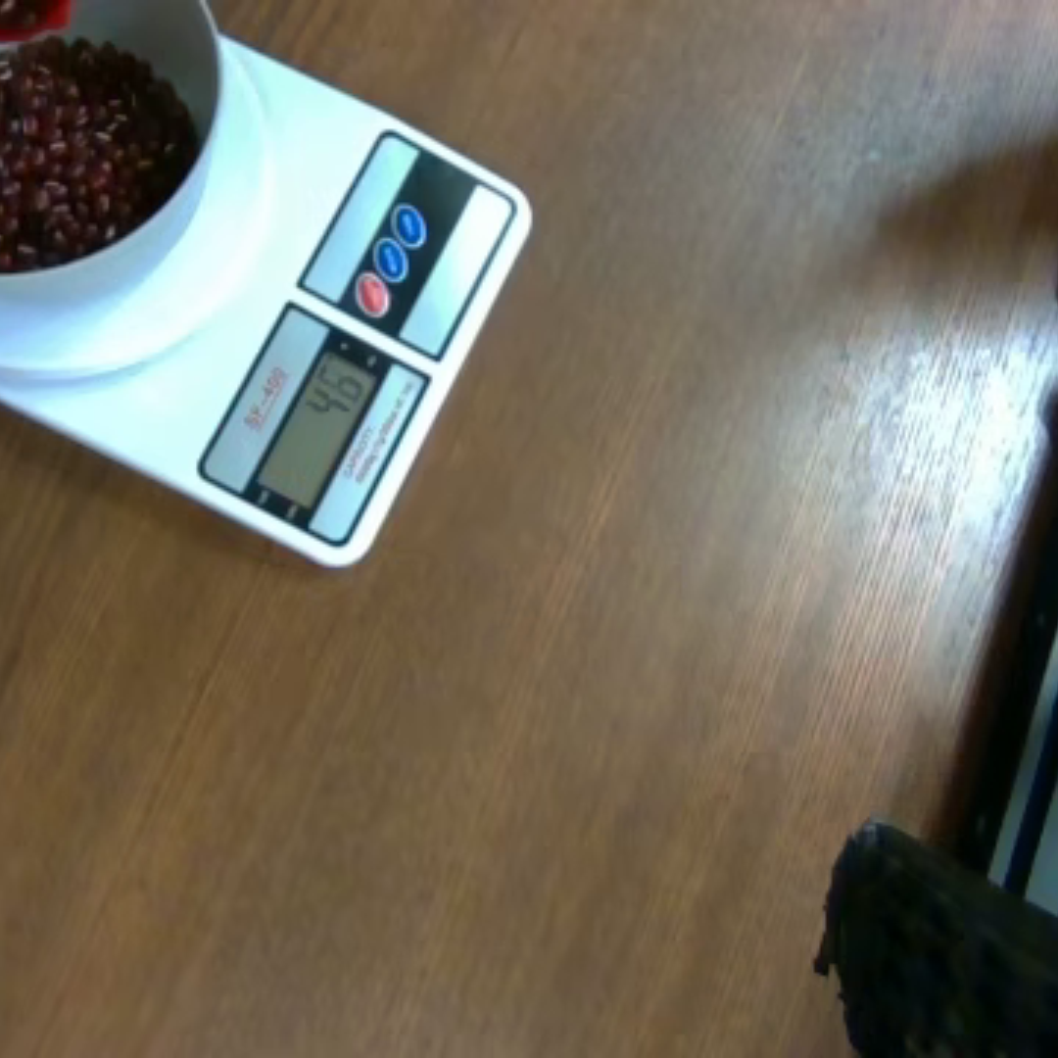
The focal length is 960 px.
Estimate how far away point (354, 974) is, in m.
0.311
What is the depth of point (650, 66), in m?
0.374
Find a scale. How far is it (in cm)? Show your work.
Location: (254, 377)
Endpoints: (79, 439), (268, 61)
Apparent size = √((268 - 79)² + (439 - 61)²) = 423 px
Real size ≈ 15.2 cm
Depth = focal length × real size / apparent size = 960 × 15.2 / 423 = 34.5 cm
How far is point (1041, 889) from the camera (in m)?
0.308
